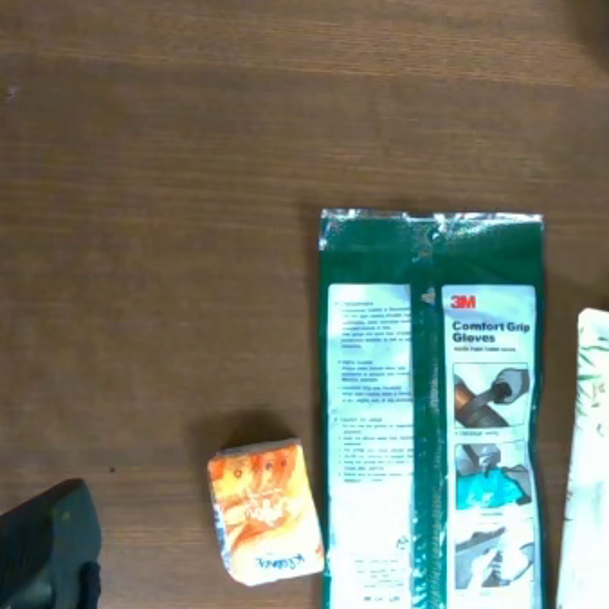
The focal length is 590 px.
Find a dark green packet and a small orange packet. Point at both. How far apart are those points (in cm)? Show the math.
Dark green packet: at (431, 276), depth ≈ 36.6 cm
Small orange packet: at (267, 523), depth ≈ 32.7 cm
Difference across the image ≈ 16.9 cm
Depth difference = 36.6 - 32.7 = 3.9 cm
Straight-line distance = √(difference across the image² + depth difference²) = √(16.9² + 3.9²) = 17.3 cm
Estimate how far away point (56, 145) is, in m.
0.353
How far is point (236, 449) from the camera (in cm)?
34.6
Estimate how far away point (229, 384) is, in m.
0.356
